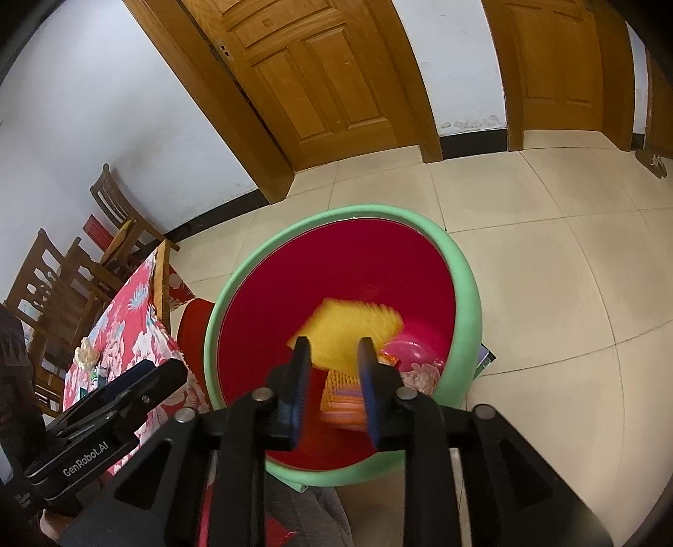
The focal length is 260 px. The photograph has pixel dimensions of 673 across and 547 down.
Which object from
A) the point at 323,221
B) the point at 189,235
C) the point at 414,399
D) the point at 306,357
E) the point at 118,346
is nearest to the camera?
the point at 414,399

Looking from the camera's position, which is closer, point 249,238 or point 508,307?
point 508,307

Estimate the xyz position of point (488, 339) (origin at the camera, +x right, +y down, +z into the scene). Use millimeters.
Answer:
(411, 163, 592)

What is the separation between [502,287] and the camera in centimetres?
64.7

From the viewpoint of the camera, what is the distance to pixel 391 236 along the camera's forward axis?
0.777 ft

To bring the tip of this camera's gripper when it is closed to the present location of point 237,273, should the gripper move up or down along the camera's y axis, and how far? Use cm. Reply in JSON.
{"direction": "up", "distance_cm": 4.2}

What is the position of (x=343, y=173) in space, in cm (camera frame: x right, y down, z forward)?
(4.9, -57.2, 132.3)

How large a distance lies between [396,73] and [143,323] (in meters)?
1.330

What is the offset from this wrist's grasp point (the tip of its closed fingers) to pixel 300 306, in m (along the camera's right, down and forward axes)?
(-0.044, -0.001, 0.194)

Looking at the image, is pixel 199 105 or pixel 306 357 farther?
pixel 199 105

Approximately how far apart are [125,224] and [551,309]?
2418 mm

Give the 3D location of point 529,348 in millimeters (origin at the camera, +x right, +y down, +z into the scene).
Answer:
(514, 183, 522)

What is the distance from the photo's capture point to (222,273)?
127.5 centimetres

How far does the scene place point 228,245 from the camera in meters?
1.408

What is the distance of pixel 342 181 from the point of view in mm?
1278

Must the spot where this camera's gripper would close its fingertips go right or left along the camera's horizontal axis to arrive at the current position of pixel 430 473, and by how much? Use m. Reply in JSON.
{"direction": "right", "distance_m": 0.022}

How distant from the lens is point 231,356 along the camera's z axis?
0.249 metres

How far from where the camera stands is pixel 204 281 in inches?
52.10

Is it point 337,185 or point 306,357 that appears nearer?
point 306,357

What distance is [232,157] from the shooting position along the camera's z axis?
1.211 meters

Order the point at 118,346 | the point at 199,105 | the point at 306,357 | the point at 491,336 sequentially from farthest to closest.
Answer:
the point at 199,105 → the point at 491,336 → the point at 118,346 → the point at 306,357

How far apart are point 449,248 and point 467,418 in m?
0.114

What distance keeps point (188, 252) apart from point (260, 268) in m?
1.655

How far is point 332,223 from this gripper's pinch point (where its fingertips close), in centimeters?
16.2

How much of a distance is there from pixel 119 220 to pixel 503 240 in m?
2.418

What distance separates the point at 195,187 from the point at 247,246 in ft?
1.923

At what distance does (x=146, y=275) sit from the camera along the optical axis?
14.65 inches
